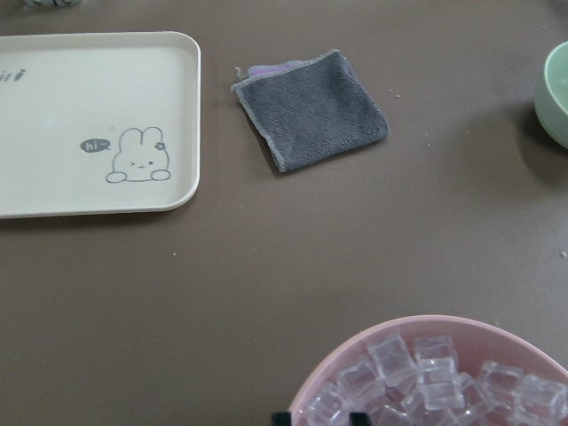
Depth of the point at column 479, row 400 from the viewer?
a. 24 cm
b. 53 cm
a
Which one's nearer, the point at column 375, row 343 or the point at column 368, row 54?
a. the point at column 375, row 343
b. the point at column 368, row 54
a
Quick sanity check: the point at column 445, row 184 more than 20 cm out from the camera?
a. Yes
b. No
a
At what distance from the camera does the point at column 300, row 114 appear?
a. 15 cm
b. 25 cm
c. 42 cm
d. 9 cm
c
Kindly provide the distance between the point at column 445, row 184 and the point at column 375, row 343.
a. 22 cm
b. 32 cm
c. 14 cm
a
Quick one: depth of the point at column 272, row 191?
a. 17 cm
b. 39 cm
c. 26 cm
d. 60 cm
b
